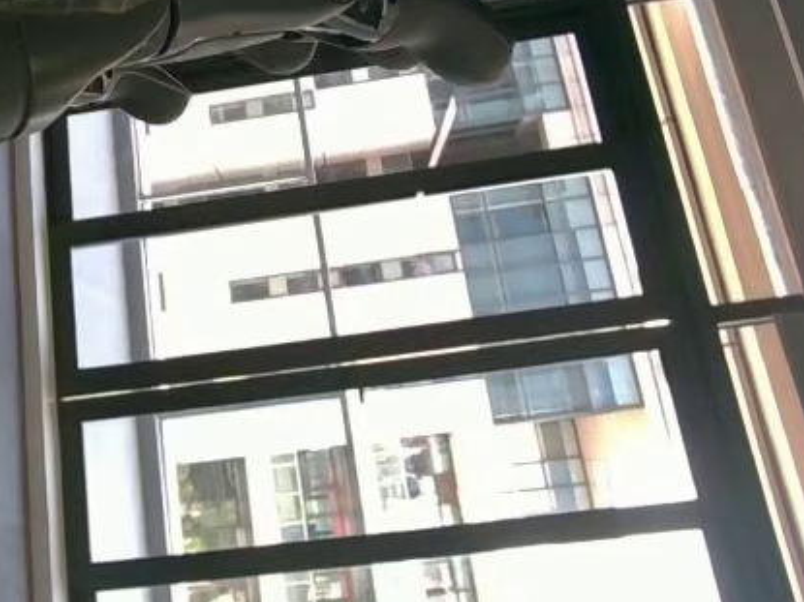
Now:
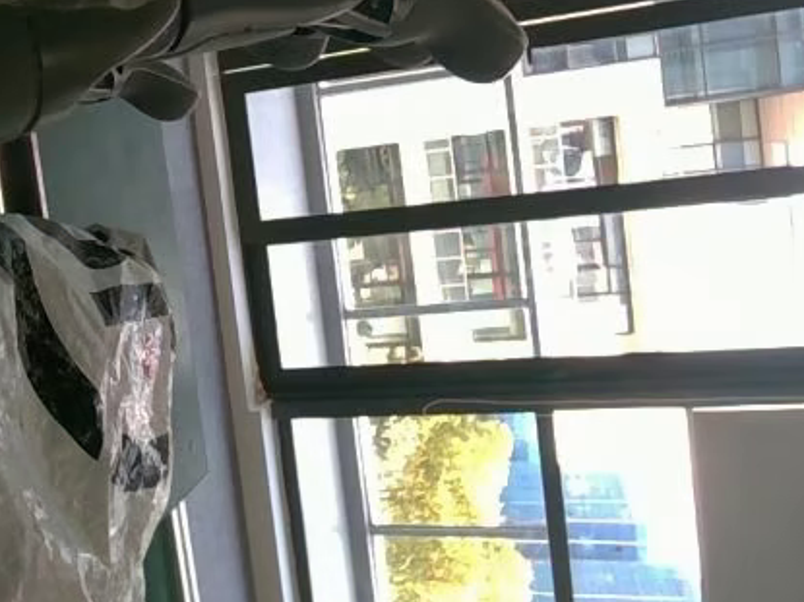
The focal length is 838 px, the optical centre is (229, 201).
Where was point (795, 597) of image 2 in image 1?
out of view
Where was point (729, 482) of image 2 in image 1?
out of view
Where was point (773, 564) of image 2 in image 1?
out of view
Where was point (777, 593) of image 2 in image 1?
out of view
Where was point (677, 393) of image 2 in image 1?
out of view
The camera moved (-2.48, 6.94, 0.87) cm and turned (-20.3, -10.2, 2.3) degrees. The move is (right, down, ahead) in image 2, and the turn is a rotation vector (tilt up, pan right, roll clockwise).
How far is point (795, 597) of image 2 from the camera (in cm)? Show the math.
Match in image 1: out of view, so can't triangulate
Depth ≈ 199.1 cm
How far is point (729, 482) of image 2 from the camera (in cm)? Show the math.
Match in image 1: out of view, so can't triangulate
Depth ≈ 207.0 cm
